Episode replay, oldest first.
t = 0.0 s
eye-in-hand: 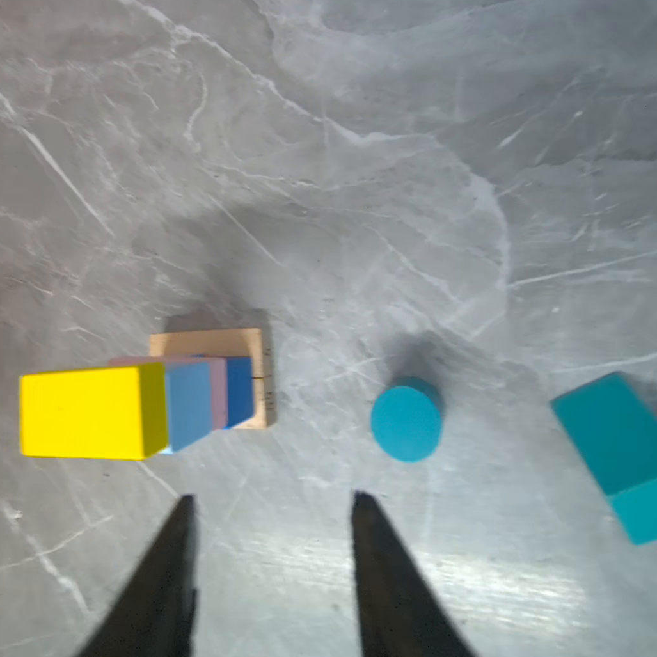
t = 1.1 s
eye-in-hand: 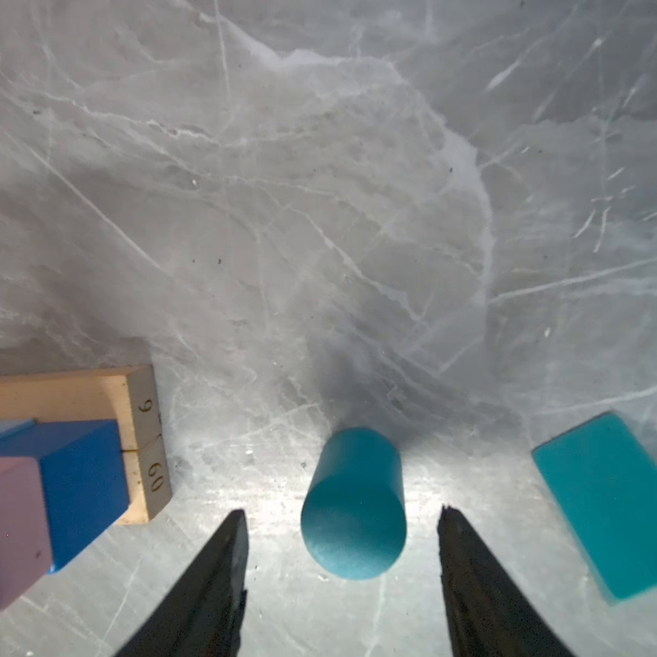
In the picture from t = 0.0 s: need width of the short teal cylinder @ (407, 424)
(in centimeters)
2.9 centimeters
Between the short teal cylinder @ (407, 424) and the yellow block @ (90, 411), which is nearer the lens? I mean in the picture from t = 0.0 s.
the yellow block
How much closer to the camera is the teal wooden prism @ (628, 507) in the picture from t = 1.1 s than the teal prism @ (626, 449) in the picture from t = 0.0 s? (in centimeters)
5.5 centimeters
